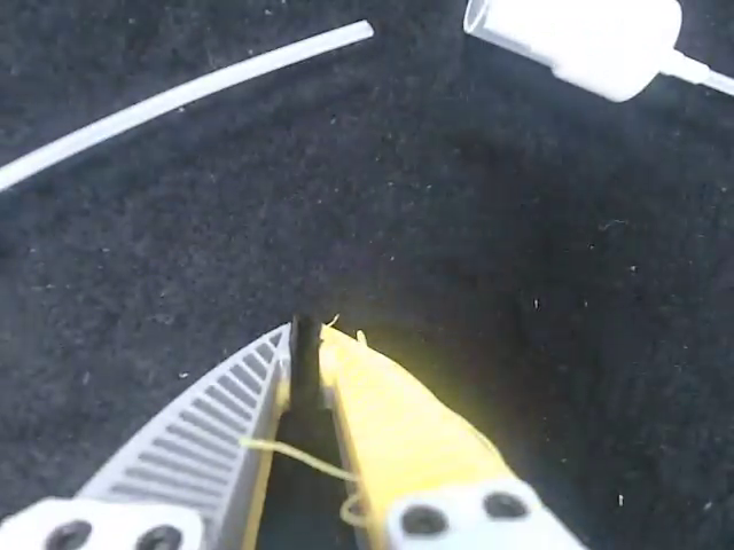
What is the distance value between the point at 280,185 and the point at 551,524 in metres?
0.086

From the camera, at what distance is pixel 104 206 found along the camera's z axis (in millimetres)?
116

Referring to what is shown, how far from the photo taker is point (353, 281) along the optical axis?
0.412 feet

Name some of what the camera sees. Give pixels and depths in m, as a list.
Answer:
- thin white tube (182, 92): 0.118 m

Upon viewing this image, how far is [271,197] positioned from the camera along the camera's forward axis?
0.122 metres

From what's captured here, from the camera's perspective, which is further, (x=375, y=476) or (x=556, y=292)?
(x=556, y=292)

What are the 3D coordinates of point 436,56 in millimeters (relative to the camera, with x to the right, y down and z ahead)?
(20, -51, 127)

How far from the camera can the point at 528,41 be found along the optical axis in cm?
11.9

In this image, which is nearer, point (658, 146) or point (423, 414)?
point (423, 414)

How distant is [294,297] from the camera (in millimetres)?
123

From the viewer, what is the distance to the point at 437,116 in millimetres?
128

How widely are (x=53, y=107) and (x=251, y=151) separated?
43 millimetres

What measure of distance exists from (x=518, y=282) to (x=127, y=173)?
9.7cm

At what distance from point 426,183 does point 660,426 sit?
92mm

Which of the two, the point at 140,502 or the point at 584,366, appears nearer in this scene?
the point at 140,502

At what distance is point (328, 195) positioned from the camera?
124mm

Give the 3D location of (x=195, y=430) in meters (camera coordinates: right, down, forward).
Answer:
(-0.027, 0.028, 0.090)

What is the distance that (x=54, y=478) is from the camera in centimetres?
11.5
